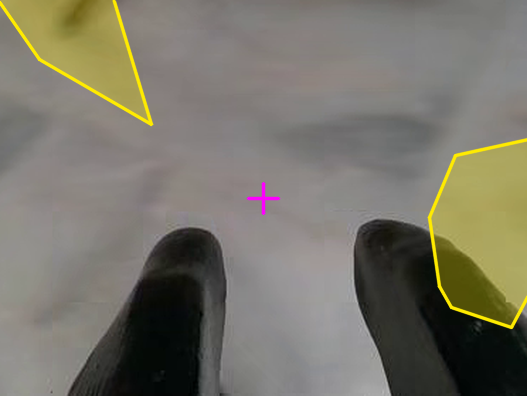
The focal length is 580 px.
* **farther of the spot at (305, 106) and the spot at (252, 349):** the spot at (305, 106)
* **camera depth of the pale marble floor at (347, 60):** 786 mm
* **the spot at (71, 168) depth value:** 757 mm
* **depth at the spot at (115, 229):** 738 mm
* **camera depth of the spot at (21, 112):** 775 mm
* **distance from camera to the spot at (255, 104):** 771 mm
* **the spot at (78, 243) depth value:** 737 mm
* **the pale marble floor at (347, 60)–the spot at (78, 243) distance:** 432 mm
